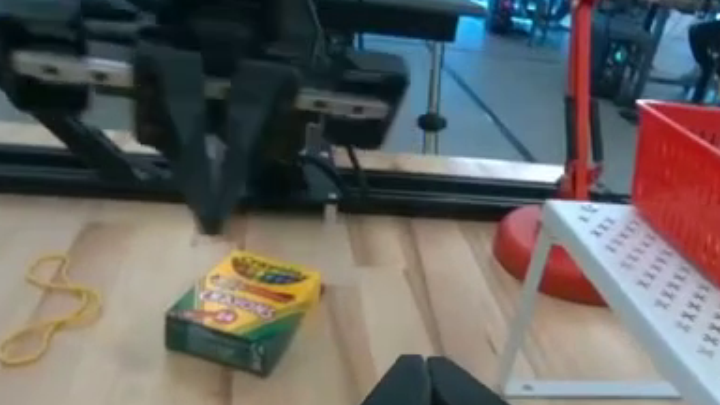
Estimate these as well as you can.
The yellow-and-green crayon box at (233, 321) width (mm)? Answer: 79 mm
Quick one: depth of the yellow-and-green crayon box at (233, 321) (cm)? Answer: 39.0 cm
